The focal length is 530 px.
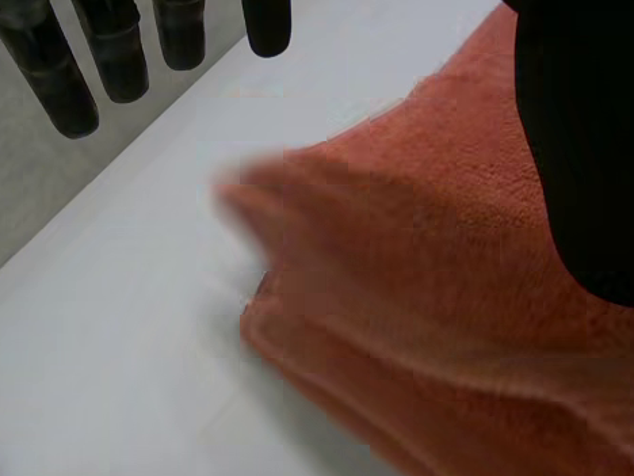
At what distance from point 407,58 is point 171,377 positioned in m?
0.238

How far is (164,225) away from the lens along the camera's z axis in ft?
1.252

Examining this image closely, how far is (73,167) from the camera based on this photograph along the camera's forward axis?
25.93 inches

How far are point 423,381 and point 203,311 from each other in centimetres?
13.5

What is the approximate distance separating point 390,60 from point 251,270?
0.177 meters

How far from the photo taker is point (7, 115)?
1.995 feet

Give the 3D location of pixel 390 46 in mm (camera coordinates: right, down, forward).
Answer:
(50, -130, 369)

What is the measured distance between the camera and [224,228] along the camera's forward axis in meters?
0.319

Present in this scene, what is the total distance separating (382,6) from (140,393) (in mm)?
362

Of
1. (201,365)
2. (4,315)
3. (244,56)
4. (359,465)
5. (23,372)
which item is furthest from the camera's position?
(244,56)

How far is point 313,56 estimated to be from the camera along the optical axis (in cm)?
46.1

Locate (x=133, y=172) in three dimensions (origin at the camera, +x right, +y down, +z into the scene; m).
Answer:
(-0.194, -0.069, 0.554)

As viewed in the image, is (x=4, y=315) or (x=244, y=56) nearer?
(x=4, y=315)

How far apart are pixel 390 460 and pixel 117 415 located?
148 millimetres

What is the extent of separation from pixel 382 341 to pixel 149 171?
39.7 centimetres

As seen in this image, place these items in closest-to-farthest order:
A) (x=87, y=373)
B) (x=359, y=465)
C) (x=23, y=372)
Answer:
(x=359, y=465), (x=87, y=373), (x=23, y=372)

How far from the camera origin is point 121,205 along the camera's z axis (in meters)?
0.493

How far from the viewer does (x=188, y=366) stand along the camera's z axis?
0.238 meters

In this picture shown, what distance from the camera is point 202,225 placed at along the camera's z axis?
34.1 centimetres

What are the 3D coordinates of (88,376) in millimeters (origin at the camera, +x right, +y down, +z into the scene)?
(-127, 77, 285)

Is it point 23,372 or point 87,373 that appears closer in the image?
point 87,373

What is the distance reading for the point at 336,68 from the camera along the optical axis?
402 millimetres

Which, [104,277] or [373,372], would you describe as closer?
[373,372]
